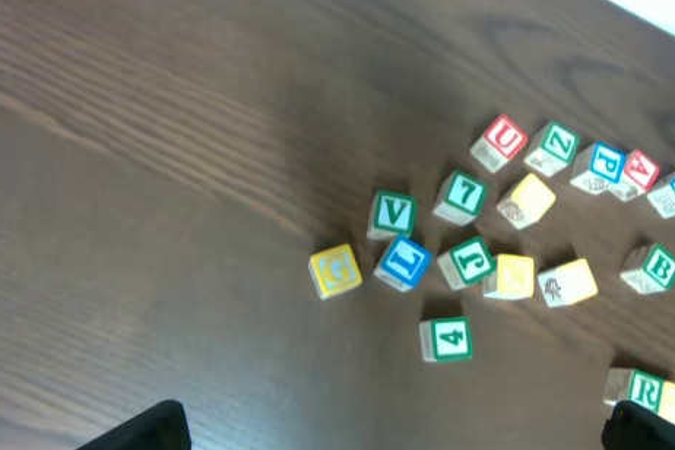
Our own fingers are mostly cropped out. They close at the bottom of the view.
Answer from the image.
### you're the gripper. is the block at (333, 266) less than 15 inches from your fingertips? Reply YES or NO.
YES

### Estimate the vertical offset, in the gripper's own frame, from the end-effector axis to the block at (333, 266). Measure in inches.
For the arm to point straight at the block at (333, 266), its up/down shift in the end effector's frame is 3.2 inches down.

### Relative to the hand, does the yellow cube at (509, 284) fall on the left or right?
Going by the photo, right.

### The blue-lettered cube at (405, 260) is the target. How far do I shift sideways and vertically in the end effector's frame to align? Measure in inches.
The gripper should go 0.4 inches to the right and 3.2 inches down.

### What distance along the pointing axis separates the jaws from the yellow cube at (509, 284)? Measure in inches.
The yellow cube at (509, 284) is 9.8 inches ahead.

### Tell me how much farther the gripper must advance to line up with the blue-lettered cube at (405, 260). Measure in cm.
I'd say 24.5 centimeters.

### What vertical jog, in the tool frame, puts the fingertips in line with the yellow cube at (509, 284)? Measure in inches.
The TCP, moving up or down in gripper coordinates to center on the yellow cube at (509, 284), needs to go 4.1 inches down.

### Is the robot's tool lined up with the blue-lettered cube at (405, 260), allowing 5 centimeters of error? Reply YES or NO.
NO

